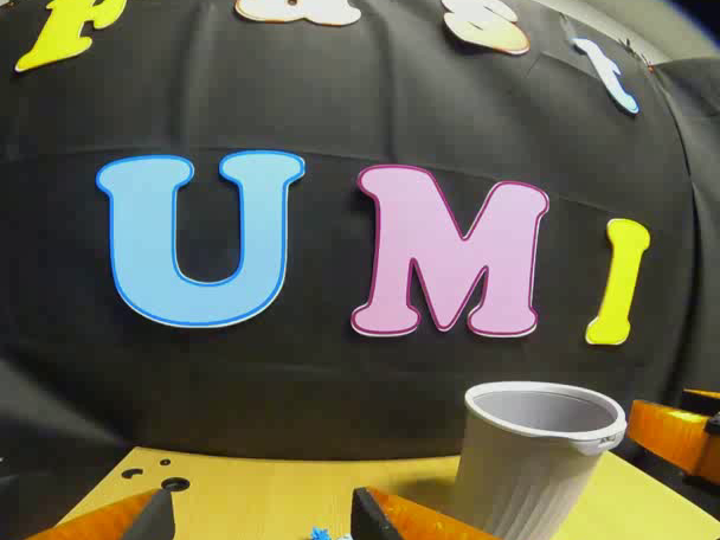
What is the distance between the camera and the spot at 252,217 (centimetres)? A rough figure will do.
About 53cm.
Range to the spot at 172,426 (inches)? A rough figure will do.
About 22in.
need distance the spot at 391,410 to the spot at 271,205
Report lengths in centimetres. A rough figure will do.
About 44cm.
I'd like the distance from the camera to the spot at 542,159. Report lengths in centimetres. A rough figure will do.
About 63cm.
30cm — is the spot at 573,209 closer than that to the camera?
No.
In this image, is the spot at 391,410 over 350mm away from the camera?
Yes.
